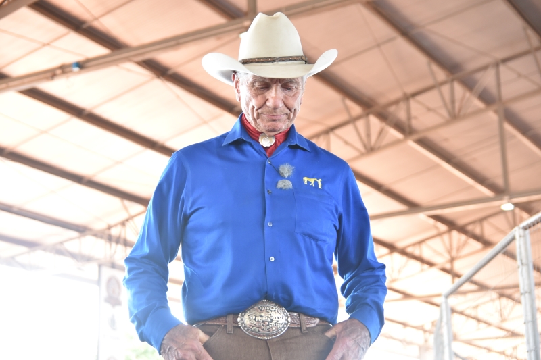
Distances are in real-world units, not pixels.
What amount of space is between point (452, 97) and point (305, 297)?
10.3 meters

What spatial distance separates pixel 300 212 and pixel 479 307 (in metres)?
2.55

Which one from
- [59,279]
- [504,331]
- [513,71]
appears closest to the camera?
[504,331]

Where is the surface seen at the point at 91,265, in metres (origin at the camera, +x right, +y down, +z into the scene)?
(-4.88, 2.32, 18.59)

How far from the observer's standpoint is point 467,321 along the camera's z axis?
4414mm

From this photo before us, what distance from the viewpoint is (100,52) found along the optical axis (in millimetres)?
9594

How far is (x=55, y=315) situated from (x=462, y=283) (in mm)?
16901

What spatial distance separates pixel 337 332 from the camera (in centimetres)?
180

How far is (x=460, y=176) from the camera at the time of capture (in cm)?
1489

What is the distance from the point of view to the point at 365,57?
414 inches

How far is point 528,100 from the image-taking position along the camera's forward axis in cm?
1256

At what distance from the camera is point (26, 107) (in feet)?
35.3

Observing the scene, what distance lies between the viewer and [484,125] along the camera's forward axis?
516 inches

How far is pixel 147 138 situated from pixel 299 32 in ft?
12.6

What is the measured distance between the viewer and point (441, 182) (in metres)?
15.1

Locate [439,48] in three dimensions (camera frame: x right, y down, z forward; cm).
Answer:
(266, -206, 1071)

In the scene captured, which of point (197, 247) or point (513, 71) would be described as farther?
point (513, 71)

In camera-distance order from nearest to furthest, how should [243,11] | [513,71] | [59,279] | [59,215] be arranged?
[243,11] < [513,71] < [59,215] < [59,279]

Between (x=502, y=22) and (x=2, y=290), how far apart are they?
14.6 metres

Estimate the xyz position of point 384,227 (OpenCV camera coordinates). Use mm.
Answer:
(2945, 1241, 17625)

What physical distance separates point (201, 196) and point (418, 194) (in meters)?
14.1

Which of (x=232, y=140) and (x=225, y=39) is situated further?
(x=225, y=39)
